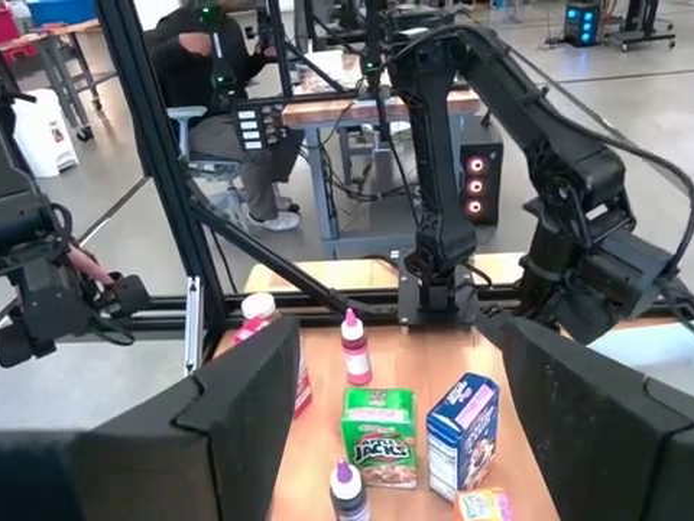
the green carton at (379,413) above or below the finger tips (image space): below
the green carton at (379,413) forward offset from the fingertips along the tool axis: 0.279 metres
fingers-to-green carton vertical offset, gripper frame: down: 0.247 metres
